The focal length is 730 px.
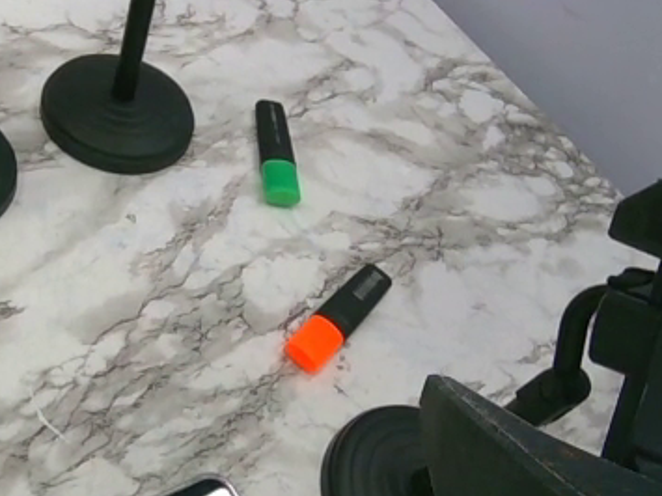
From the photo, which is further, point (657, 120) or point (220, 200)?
point (657, 120)

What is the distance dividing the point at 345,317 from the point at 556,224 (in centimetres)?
26.5

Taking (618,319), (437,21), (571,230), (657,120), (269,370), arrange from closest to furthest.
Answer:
(618,319) < (269,370) < (571,230) < (657,120) < (437,21)

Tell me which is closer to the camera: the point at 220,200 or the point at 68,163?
the point at 68,163

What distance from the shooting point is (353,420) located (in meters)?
0.439

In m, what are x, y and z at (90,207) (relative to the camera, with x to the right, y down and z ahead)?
(-0.160, -0.027, 0.476)

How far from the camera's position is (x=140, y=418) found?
0.397 metres

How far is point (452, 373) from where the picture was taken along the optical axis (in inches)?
20.00

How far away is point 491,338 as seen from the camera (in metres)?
0.544

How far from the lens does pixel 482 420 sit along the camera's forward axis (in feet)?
0.387

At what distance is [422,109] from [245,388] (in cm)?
35.6

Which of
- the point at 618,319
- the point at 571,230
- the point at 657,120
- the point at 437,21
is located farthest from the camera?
the point at 437,21

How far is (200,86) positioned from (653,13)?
0.411 metres

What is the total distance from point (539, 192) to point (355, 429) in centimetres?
33.7

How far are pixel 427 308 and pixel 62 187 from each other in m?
0.270

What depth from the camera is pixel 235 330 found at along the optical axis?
0.460 metres

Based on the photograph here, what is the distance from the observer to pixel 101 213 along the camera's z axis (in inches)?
18.73

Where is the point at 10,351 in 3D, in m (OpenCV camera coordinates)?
(-0.180, 0.058, 0.390)

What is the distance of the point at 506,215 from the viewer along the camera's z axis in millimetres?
640

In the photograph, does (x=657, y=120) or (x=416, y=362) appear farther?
(x=657, y=120)

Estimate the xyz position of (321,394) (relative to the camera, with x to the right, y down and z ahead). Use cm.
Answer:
(-0.6, 9.2, 45.6)

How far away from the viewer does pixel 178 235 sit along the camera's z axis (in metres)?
0.490

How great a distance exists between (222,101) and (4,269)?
9.52 inches
